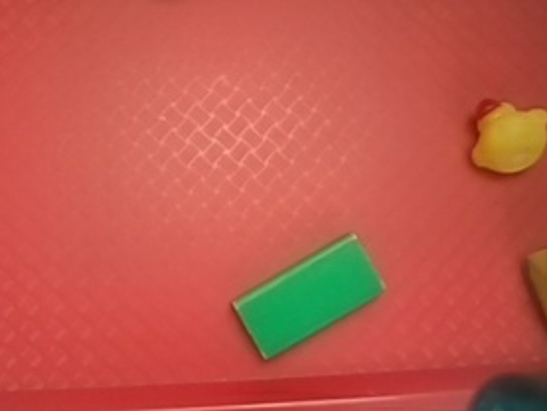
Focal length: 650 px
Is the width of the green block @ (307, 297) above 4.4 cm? No
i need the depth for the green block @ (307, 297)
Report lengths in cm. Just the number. 28.3
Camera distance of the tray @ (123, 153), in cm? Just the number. 29.6
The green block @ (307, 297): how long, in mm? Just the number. 63
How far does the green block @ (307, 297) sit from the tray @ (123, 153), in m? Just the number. 0.105
